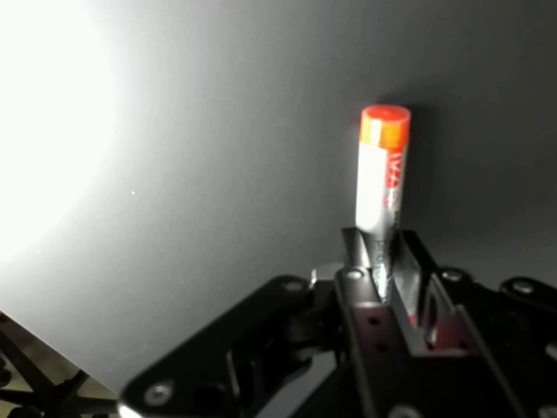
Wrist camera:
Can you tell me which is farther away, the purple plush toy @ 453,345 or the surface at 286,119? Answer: not found
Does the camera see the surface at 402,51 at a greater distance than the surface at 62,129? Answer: no
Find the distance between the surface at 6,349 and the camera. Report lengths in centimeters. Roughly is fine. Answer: ~129 centimetres
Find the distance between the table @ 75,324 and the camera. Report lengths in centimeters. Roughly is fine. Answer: ~23 centimetres
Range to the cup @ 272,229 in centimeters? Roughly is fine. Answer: not in frame
